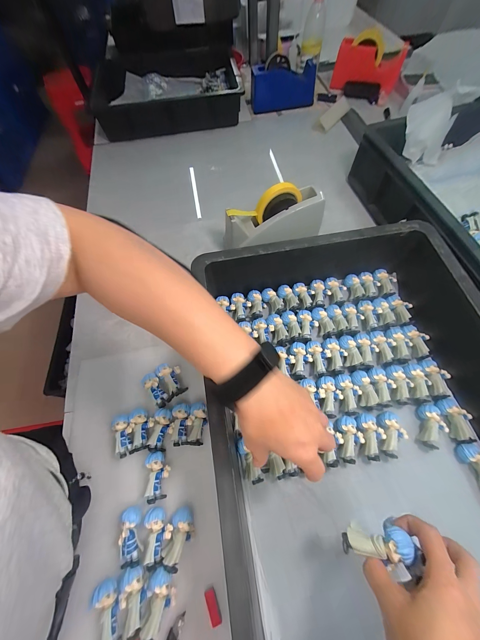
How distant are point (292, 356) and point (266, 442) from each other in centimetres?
23.5

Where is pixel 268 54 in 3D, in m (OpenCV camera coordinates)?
(0.088, -0.811, 0.726)

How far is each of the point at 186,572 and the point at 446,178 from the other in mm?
881

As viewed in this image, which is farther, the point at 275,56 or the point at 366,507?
the point at 275,56

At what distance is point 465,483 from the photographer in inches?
13.47

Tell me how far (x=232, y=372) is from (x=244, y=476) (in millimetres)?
248

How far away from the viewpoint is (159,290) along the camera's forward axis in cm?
18.6

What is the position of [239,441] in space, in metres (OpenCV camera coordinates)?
(-0.001, 0.181, 0.356)

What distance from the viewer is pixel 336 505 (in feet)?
1.115

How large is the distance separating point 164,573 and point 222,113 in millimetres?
1035

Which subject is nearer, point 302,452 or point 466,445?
point 302,452

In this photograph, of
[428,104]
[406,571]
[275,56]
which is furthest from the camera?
[275,56]

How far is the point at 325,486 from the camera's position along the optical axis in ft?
1.156

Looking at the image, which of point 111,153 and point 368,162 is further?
point 111,153

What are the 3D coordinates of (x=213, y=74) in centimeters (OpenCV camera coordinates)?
(-9.4, -86.5, 83.7)

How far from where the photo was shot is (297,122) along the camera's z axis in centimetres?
77.7

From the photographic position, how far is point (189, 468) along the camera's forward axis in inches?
14.88

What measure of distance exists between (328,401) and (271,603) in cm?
25.4

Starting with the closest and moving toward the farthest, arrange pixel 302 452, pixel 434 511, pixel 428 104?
1. pixel 302 452
2. pixel 434 511
3. pixel 428 104

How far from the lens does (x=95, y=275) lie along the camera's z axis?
0.195m

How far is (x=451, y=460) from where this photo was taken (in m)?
0.355

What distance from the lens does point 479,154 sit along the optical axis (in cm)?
57.7

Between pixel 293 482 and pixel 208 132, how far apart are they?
96.0cm
